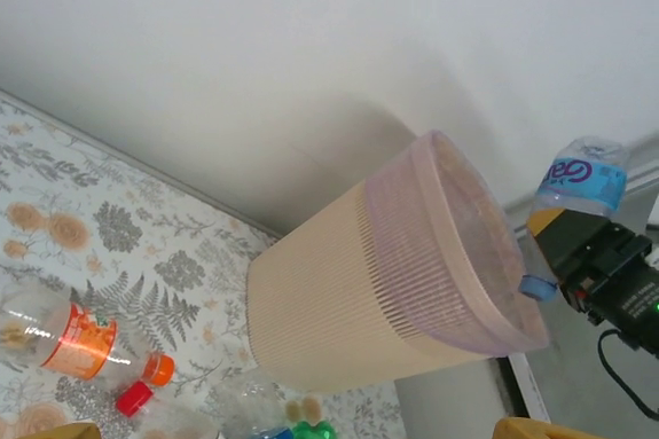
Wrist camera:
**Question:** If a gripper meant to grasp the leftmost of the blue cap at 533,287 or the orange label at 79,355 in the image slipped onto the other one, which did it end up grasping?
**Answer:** the blue cap

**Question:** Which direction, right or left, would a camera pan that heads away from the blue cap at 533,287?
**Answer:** left

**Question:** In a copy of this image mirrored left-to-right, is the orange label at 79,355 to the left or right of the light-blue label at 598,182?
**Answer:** right

